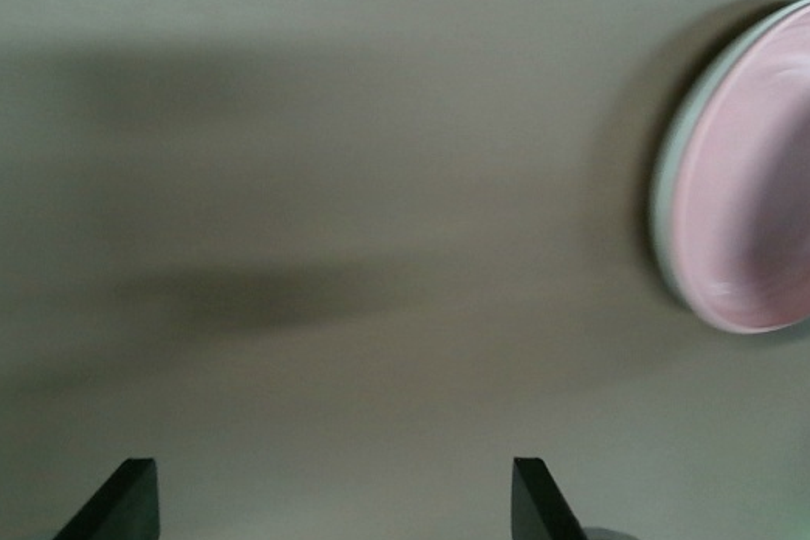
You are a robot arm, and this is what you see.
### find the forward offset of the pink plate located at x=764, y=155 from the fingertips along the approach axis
19.9 centimetres in the pointing direction.

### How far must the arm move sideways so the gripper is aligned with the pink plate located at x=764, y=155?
Something like 24.1 centimetres right.

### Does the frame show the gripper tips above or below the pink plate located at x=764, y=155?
In the frame, the gripper tips are below the pink plate located at x=764, y=155.

